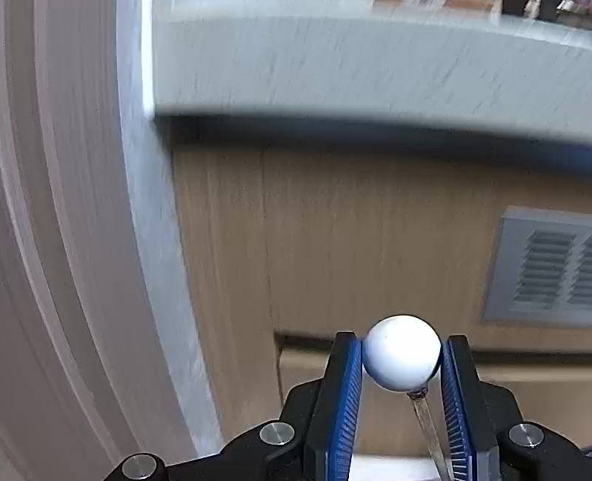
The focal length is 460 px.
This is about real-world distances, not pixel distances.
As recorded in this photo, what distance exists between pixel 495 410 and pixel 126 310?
0.604 feet

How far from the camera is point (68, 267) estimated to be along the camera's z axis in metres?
0.173

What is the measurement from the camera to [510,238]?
250mm

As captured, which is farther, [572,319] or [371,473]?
[371,473]

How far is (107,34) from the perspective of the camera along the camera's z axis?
0.168m

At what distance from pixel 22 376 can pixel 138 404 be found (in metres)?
0.072

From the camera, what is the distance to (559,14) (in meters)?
0.391

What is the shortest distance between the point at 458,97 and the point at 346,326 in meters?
0.170

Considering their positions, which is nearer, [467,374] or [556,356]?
[467,374]

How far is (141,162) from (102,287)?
7.3cm

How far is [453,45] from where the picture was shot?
0.617 feet

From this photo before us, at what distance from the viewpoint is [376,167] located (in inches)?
9.88

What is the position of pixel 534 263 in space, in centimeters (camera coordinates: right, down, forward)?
(14.6, 1.5, 25.3)

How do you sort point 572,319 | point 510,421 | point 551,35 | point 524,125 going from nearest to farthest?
1. point 510,421
2. point 551,35
3. point 524,125
4. point 572,319

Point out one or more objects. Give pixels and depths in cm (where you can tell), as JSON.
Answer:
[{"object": "wooden cupboard", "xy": [397, 244], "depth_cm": 26.8}, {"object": "thin clear spoon", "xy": [430, 436]}, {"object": "grey vent", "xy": [582, 273], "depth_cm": 24.8}]

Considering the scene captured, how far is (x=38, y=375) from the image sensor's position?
20.8 centimetres

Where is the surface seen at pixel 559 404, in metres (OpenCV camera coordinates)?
(0.201, 0.134, 0.301)

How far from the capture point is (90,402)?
20.9 cm
